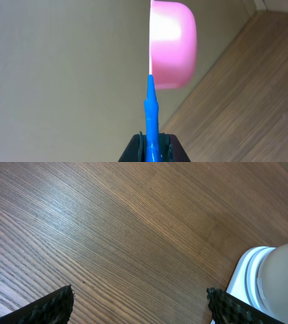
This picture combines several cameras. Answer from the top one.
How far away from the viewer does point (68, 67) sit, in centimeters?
43.2 centimeters

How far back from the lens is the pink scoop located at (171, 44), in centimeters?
12.8 centimeters

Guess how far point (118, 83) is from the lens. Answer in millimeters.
496 millimeters

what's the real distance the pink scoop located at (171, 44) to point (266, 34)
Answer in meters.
0.530 meters

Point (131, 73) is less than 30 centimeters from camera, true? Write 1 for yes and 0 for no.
0

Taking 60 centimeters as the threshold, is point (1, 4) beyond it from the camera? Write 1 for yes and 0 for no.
0

